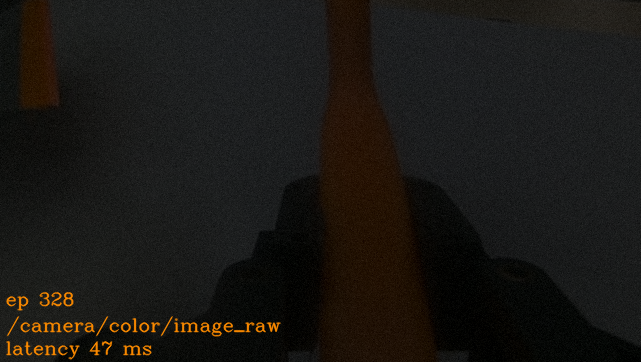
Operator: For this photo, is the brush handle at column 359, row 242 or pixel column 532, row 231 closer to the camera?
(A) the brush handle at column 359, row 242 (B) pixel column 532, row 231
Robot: A
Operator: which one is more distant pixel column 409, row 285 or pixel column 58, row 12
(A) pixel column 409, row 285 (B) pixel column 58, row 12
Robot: B
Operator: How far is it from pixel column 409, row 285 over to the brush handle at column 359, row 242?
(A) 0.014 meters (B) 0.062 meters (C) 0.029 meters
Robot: A
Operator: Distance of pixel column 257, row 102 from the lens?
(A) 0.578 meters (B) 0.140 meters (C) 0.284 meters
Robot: C
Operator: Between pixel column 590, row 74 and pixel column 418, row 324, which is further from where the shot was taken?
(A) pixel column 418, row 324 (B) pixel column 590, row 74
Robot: B
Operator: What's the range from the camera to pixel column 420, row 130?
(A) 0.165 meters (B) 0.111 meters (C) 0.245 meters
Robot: C
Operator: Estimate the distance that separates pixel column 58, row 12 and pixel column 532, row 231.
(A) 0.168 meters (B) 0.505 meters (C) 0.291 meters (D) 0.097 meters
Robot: B
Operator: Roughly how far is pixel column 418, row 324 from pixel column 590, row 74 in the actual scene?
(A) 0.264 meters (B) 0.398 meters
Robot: A
